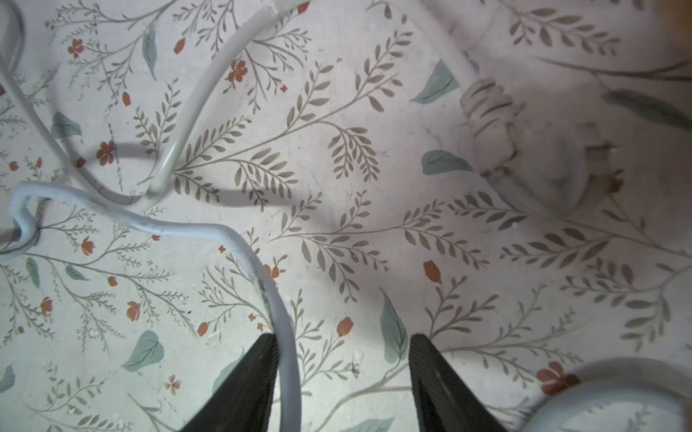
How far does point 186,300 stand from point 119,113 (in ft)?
0.42

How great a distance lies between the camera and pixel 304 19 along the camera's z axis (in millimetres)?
137

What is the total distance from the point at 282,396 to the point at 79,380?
0.564ft

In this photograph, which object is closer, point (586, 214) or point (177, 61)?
point (586, 214)

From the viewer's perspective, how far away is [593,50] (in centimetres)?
10.5

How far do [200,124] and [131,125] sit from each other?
5.6 cm

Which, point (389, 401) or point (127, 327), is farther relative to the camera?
point (127, 327)

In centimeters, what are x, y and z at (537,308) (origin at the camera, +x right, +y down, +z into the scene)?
(8.4, 3.9, 10.5)

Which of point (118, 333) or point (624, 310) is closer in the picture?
point (624, 310)

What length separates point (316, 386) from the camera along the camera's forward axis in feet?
0.41

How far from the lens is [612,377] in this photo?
0.10 meters

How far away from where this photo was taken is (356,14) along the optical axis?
13.0 cm

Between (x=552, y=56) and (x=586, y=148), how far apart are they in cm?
5.9

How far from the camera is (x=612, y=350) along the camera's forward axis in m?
0.10

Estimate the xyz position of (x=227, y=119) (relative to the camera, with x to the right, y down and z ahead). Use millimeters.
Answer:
(-69, -52, 145)

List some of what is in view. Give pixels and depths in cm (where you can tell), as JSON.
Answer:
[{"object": "blurred pale plug", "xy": [539, 168], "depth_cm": 8.0}, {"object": "cord", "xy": [187, 227]}]

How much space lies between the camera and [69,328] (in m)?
0.17

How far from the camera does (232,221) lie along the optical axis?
0.14 meters
